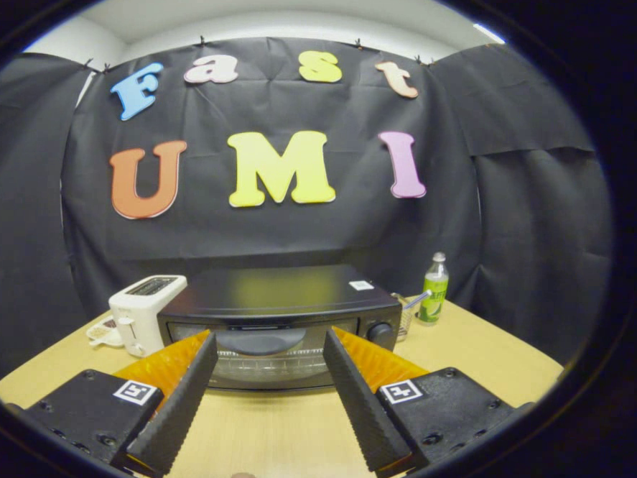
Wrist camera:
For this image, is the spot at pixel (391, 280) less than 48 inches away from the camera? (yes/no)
yes
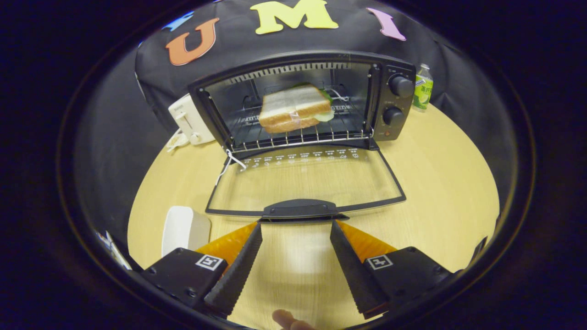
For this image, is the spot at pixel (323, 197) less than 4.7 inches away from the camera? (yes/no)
no
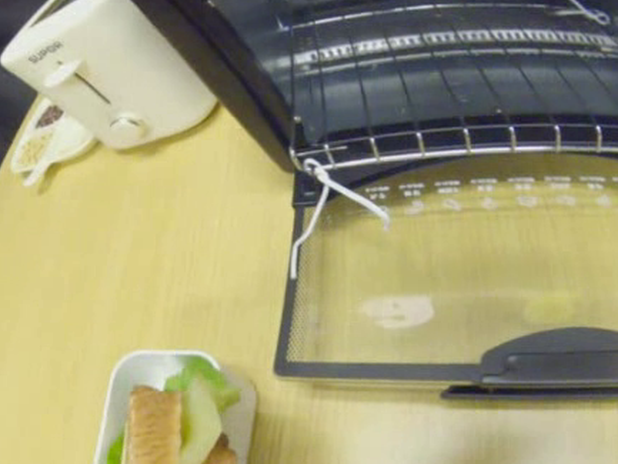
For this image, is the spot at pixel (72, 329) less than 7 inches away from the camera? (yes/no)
no
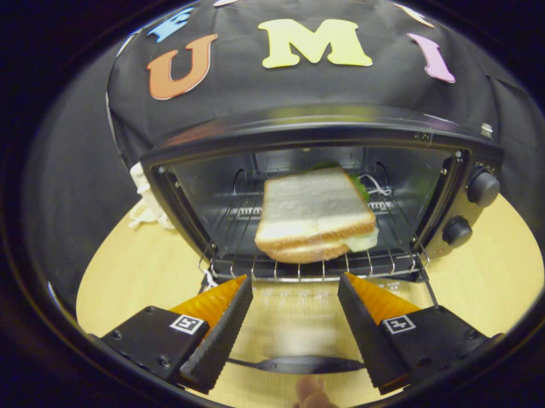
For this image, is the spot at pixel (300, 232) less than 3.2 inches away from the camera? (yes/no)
no
